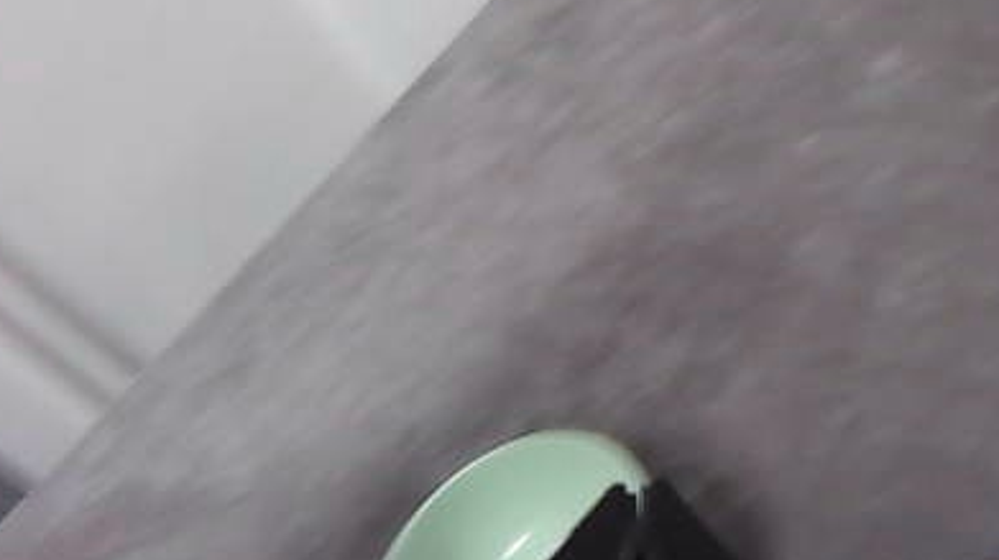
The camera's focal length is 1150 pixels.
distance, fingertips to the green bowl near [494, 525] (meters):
0.44
